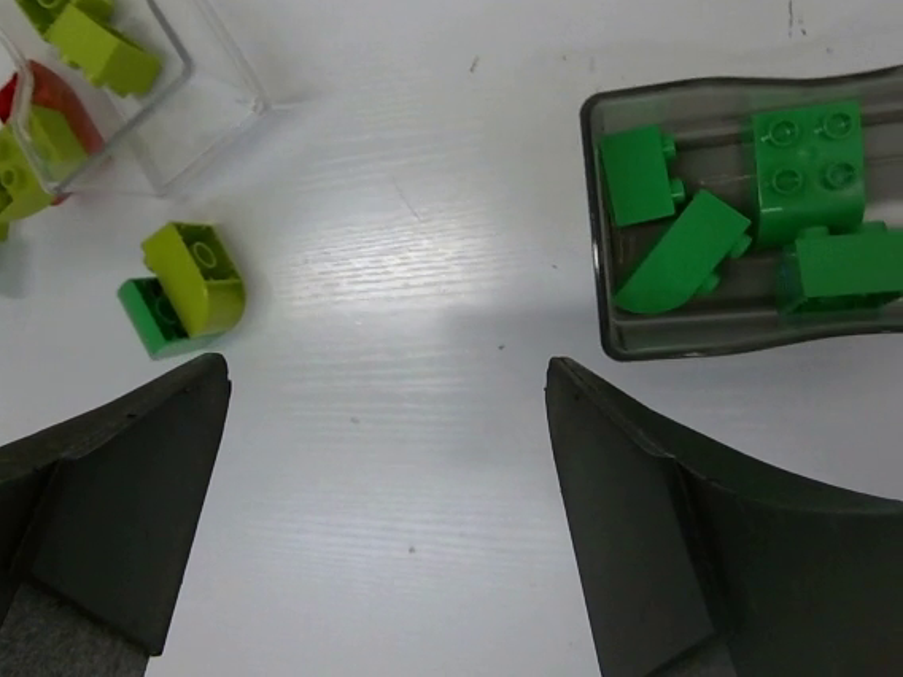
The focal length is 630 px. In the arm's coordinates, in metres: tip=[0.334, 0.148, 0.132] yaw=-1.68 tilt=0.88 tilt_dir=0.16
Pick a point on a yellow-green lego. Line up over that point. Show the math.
Yellow-green lego: at (188, 256)
Spot straight below the gripper: (482, 327)
Gap right in the picture ≈ -0.118 m
Gap up in the picture ≈ 0.029 m
Picture right, in the arm's axes = (cos(yaw), sin(yaw)) = (cos(-1.68), sin(-1.68)) = (-0.109, -0.994)
Picture up, in the arm's axes = (-sin(yaw), cos(yaw)) = (0.994, -0.109)
Move = gap right × picture right + gap up × picture up = -0.118 × (-0.109, -0.994) + 0.029 × (0.994, -0.109) = (0.042, 0.114) m
Target = tip + move = (0.334, 0.148) + (0.042, 0.114) = (0.376, 0.262) m
Length of the move = √(0.042² + 0.114²) = 0.121 m
Lined up before moving (within 0.02 m)? 0.121 ≥ 0.02, so no
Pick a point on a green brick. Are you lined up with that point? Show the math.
Green brick: at (706, 235)
Spot straight below the gripper: (482, 327)
Gap right in the picture ≈ 0.081 m
Gap up in the picture ≈ 0.035 m
Picture right, in the arm's axes = (cos(yaw), sin(yaw)) = (cos(-1.68), sin(-1.68)) = (-0.109, -0.994)
Picture up, in the arm's axes = (-sin(yaw), cos(yaw)) = (0.994, -0.109)
Move = gap right × picture right + gap up × picture up = 0.081 × (-0.109, -0.994) + 0.035 × (0.994, -0.109) = (0.026, -0.084) m
Target = tip + move = (0.334, 0.148) + (0.026, -0.084) = (0.360, 0.064) m
Length of the move = √(0.026² + (-0.084)²) = 0.088 m
Lined up (within 0.02 m)? 0.088 ≥ 0.02, so no
